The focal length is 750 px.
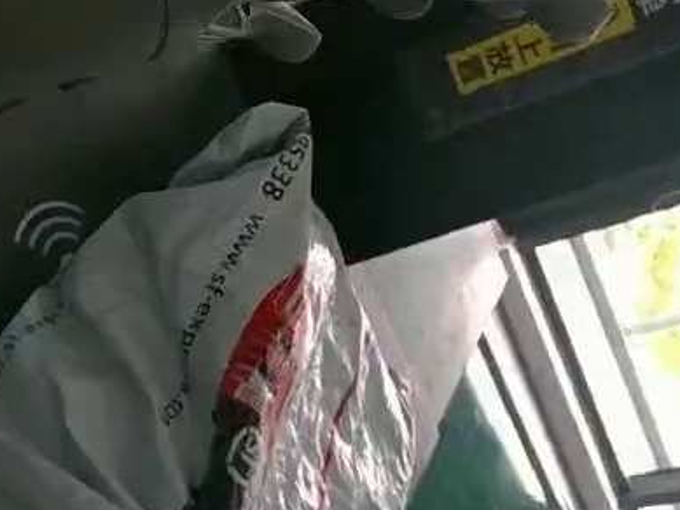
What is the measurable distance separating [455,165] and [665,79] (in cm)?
11.4

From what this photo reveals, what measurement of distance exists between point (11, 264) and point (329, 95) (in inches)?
7.48

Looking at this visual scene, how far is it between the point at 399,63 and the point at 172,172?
0.417 ft

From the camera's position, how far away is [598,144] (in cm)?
35.6

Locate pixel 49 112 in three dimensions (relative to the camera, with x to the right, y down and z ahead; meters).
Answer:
(-0.119, -0.060, 0.319)

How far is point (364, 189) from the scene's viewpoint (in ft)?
1.38

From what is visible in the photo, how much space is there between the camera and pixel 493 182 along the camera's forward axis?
0.39 m

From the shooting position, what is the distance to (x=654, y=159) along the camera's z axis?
347mm

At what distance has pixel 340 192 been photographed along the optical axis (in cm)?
42.6

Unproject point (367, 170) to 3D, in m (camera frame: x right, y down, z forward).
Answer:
(0.016, -0.047, 0.415)

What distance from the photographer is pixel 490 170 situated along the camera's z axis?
1.267 feet

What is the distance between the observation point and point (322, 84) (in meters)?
0.41

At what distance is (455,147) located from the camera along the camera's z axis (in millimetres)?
389

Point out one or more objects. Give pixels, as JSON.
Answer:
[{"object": "parcel", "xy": [193, 420]}]

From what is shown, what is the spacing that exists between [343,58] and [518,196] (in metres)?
0.12
